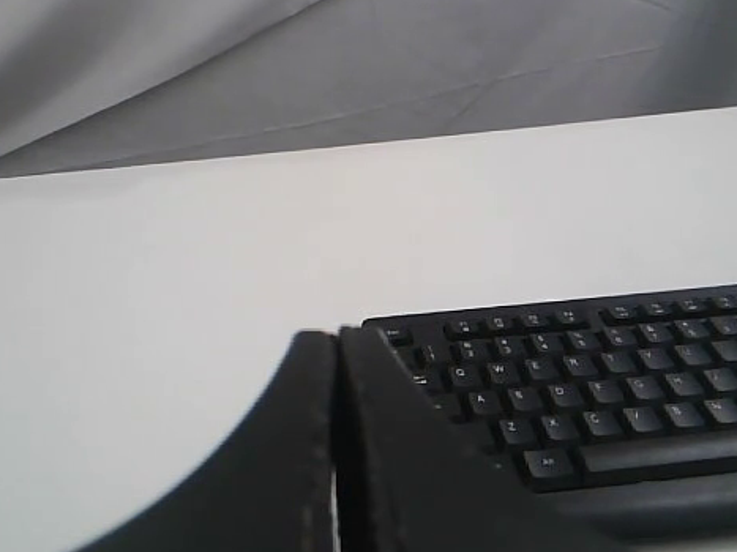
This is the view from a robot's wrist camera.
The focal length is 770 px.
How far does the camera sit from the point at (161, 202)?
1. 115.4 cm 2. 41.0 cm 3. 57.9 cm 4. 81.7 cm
3. 57.9 cm
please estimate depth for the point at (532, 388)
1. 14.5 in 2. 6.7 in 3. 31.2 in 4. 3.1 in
1. 14.5 in
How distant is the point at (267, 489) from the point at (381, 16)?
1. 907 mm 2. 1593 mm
1. 907 mm
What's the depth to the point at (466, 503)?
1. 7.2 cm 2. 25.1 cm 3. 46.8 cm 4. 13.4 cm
1. 7.2 cm
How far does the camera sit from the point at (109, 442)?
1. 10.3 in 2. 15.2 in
2. 15.2 in
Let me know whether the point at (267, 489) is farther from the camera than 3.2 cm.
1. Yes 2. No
1. Yes
